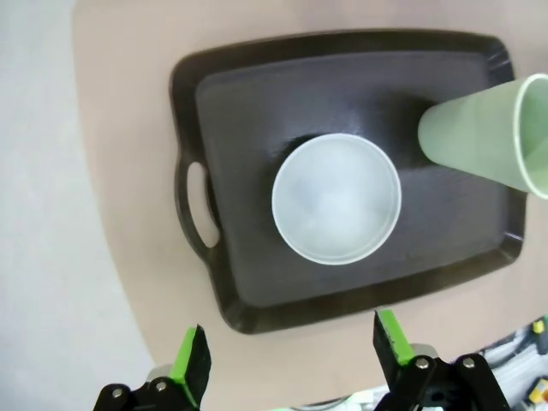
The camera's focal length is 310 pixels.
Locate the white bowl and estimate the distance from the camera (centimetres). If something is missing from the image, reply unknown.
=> (x=336, y=199), 30 cm
